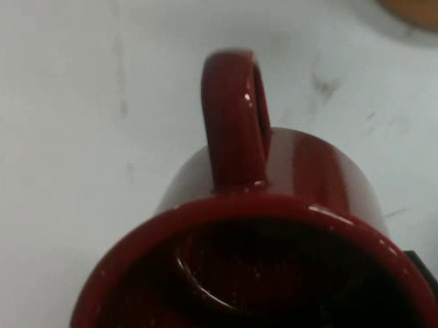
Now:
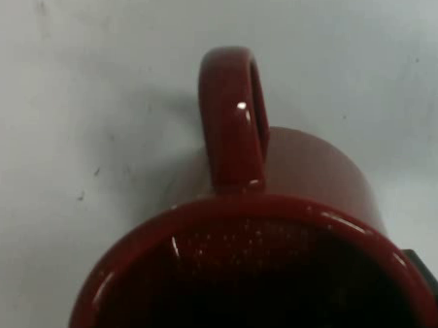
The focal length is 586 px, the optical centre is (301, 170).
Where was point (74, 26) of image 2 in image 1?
[152, 170]
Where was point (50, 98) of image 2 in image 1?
[135, 210]
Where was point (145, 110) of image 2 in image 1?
hidden
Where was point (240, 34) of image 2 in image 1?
hidden
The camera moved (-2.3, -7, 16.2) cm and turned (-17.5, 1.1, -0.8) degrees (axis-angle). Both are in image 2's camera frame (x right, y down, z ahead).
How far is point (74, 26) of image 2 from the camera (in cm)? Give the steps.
Same point in image 1: (152, 170)
Lens distortion: small
Corrected for the turn = (152, 170) rotated by (17.5, -1.1, 0.8) degrees = (134, -18)
Parallax in x = 134 - 74 = 60 px
Pixels from centre = 134 - 301 = -167 px
Depth = (focal length * move right - pixels from centre * move ahead) / parallax = (586 * (-2.3) - (-167) * 16.2) / 60 = (-1347.8 - (-2705.4)) / 60 = 1357.6 / 60 = 22.6 cm
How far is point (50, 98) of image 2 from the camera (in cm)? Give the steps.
Same point in image 1: (135, 210)
Lens distortion: small
Corrected for the turn = (135, 210) rotated by (17.5, -1.1, 0.8) degrees = (119, 25)
Parallax in y = 25 - 98 = -73 px
Pixels from centre = 25 - 170 = -145 px
Depth = (focal length * move down - pixels from centre * move ahead) / parallax = (586 * (-7) - (-145) * 16.2) / (-73) = (-4102 - (-2349)) / (-73) = -1753 / (-73) = 24.0 cm
